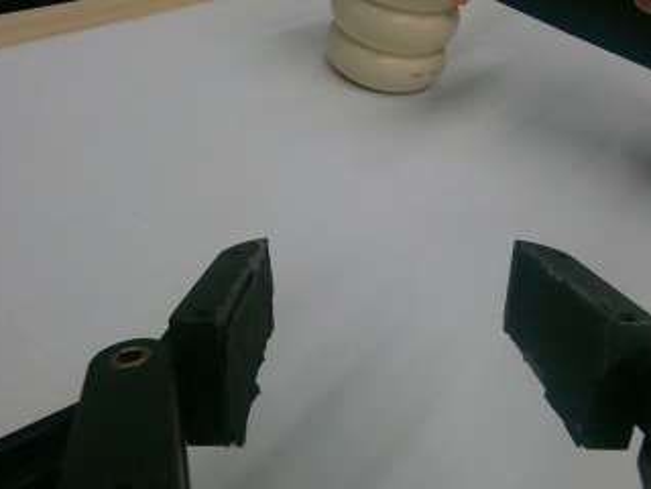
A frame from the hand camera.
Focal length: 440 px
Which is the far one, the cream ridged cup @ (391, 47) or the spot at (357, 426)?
the cream ridged cup @ (391, 47)
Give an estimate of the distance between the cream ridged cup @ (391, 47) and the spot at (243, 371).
~302 mm
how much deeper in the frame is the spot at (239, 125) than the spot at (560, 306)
~222 mm
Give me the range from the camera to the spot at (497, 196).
~290 mm
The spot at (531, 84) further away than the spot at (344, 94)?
yes
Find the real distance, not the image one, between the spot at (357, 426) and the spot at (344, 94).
~253 mm
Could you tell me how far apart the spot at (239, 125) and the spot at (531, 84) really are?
~281 mm
